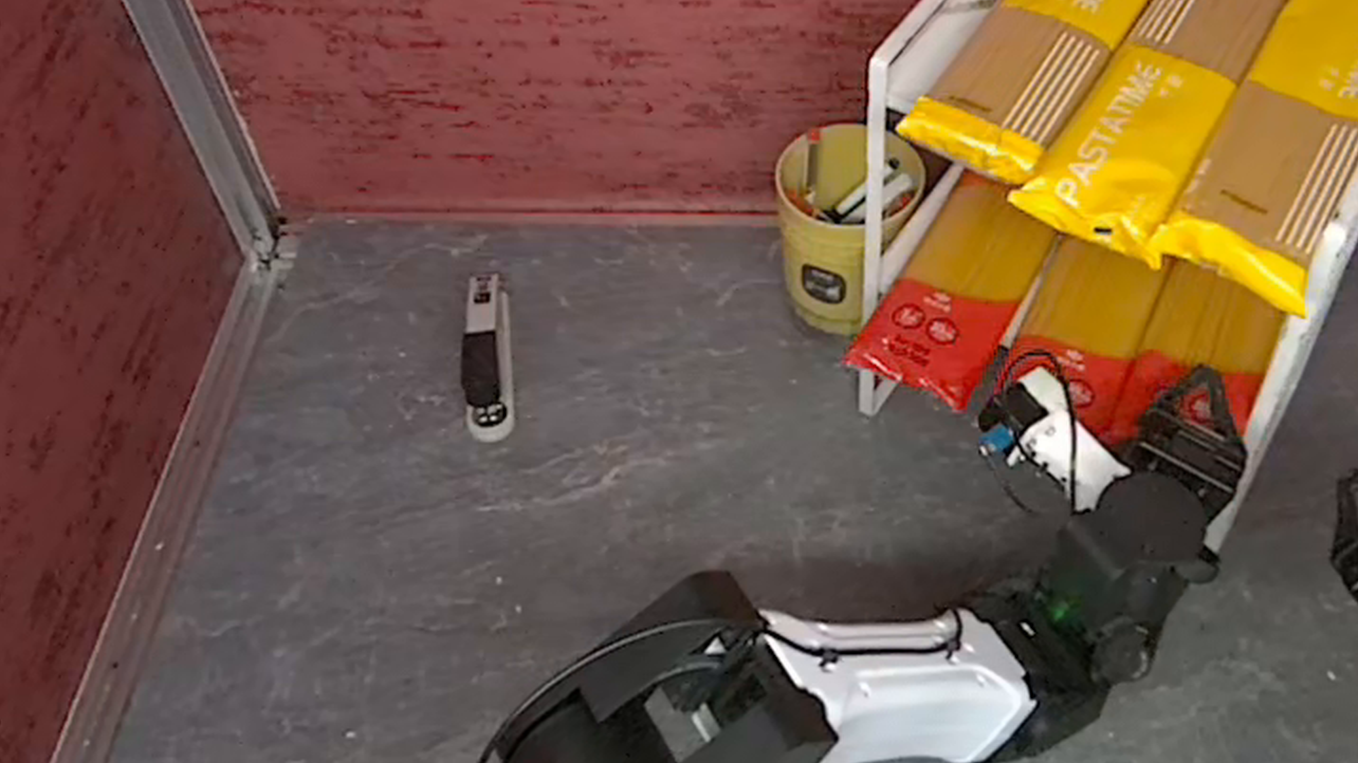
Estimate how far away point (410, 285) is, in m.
1.19
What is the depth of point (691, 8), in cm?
108.3
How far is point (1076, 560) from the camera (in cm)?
69.4
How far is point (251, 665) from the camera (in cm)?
96.7
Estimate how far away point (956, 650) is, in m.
0.66
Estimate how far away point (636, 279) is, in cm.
119.8
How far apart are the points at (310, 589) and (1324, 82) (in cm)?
77.4
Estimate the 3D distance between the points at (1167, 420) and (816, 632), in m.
0.29
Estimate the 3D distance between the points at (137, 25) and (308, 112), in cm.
14.6
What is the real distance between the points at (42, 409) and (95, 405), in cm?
6.5
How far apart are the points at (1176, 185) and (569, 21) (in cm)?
55.3
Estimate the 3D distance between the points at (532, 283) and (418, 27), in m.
0.23
